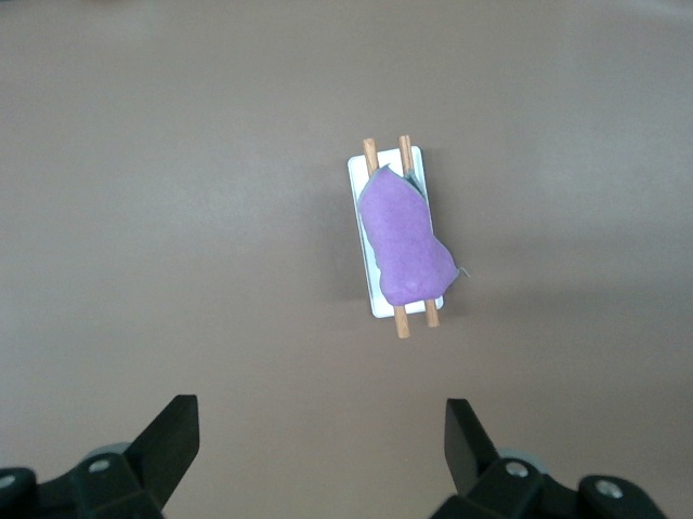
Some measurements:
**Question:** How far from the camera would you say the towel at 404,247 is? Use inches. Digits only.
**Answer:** 19.6

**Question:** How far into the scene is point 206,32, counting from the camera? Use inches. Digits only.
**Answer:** 24.1

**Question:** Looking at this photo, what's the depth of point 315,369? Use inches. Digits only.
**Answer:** 25.9

